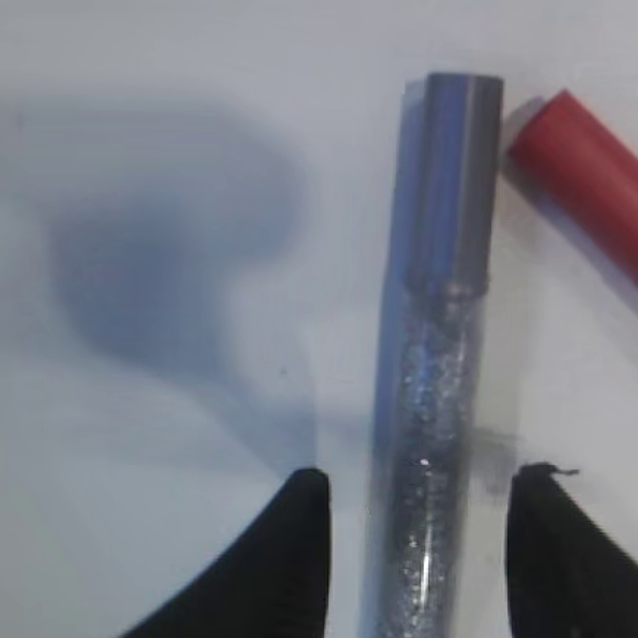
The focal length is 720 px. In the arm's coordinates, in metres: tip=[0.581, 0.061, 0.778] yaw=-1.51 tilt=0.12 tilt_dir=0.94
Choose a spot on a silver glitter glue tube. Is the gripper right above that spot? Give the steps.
Silver glitter glue tube: pixel (449, 267)
Where the gripper would land: (420, 508)
Offset right in the picture ≈ 0.004 m
Offset up in the picture ≈ 0.042 m
Picture right, in the arm's axes = (cos(yaw), sin(yaw)) = (cos(-1.51), sin(-1.51)) = (0.061, -0.998)
Picture up, in the arm's axes = (-sin(yaw), cos(yaw)) = (0.998, 0.061)
Move = offset right × picture right + offset up × picture up = 0.004 × (0.061, -0.998) + 0.042 × (0.998, 0.061) = (0.042, -0.001) m
Target = tip + move = (0.581, 0.061) + (0.042, -0.001) = (0.623, 0.060) m
Length of the move = √(0.042² + (-0.001)²) = 0.042 m
Lined up (within 0.02 m)? 0.042 ≥ 0.02, so no
